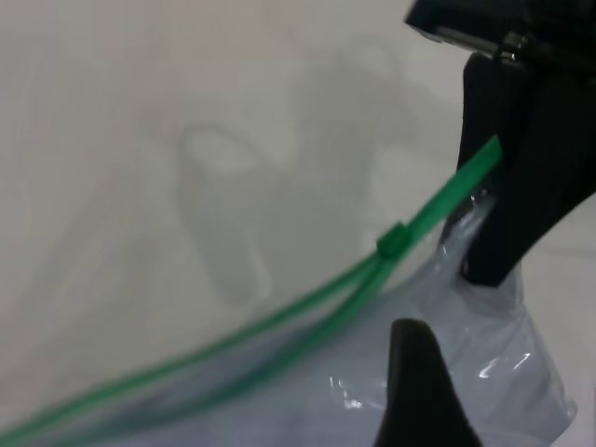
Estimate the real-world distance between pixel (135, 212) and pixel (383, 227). 15.9cm.
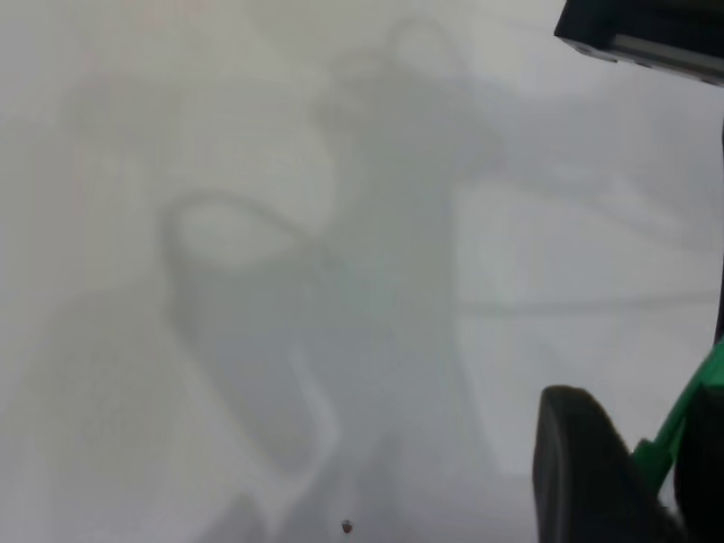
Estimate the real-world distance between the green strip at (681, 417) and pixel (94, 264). 21.0cm.
